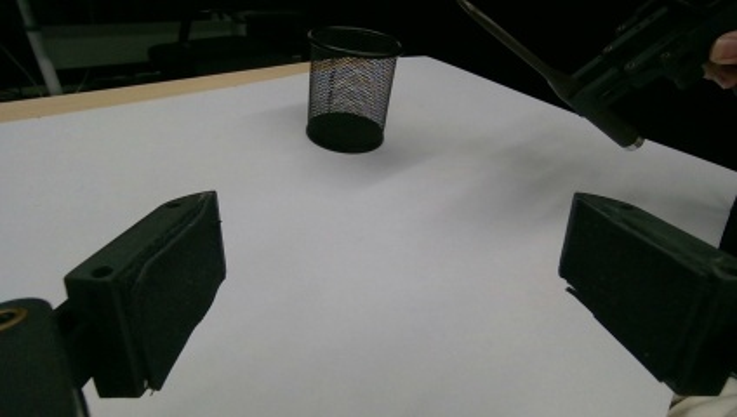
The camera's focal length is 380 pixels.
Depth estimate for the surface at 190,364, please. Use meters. Around 0.188 m.
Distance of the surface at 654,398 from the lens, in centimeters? I'd estimate 20.9 cm.
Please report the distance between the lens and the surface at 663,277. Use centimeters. About 7.4 cm from the camera.
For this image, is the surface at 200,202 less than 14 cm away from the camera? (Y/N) Y
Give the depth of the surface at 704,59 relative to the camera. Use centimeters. Maybe 26.8 cm.
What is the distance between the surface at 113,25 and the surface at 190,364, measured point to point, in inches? Somewhere around 65.5 in.
